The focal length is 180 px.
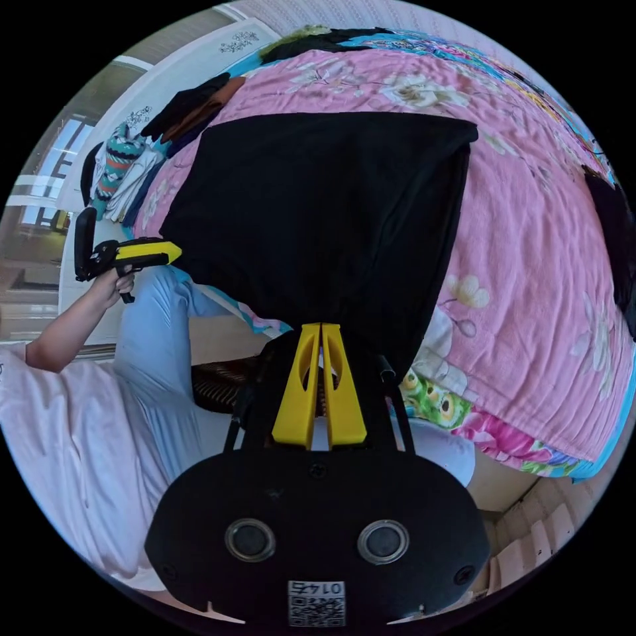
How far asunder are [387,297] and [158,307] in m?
0.622

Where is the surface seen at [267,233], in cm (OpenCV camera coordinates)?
(-7.8, -13.7, 25.8)

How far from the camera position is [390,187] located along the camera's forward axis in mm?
167

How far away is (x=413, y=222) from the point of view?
0.175 metres

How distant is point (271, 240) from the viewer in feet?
0.842

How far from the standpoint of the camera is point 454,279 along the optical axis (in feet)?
0.563

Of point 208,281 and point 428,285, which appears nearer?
point 428,285

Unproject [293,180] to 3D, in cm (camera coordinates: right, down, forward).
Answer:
(-3.8, -21.5, 23.0)

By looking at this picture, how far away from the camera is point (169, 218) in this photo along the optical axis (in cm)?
35.9

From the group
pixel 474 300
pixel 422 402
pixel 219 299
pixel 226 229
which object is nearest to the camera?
pixel 474 300

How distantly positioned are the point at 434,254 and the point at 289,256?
0.611ft

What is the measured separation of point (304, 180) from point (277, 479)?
31.0cm

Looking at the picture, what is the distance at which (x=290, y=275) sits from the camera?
0.249 m

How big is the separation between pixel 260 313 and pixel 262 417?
0.247 m

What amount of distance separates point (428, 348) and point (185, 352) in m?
0.583

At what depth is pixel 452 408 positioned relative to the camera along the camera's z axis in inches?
7.60

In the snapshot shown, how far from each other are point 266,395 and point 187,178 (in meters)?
0.584

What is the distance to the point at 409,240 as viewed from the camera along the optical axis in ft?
0.588

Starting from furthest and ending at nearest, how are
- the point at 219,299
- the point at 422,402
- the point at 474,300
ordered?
the point at 219,299
the point at 422,402
the point at 474,300

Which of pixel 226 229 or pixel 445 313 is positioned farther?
pixel 226 229

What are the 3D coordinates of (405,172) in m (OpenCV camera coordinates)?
(0.102, -0.177, 0.161)

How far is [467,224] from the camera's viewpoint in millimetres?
159
